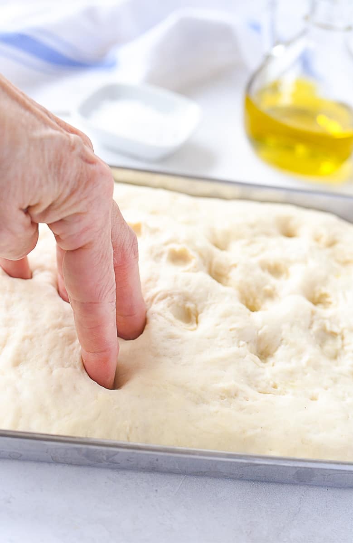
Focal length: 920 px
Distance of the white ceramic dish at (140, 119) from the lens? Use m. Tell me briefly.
In this image, the depth of the white ceramic dish at (140, 119) is roughly 0.721 m.

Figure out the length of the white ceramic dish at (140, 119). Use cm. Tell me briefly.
The object referred to as the white ceramic dish at (140, 119) is roughly 9.5 cm long.

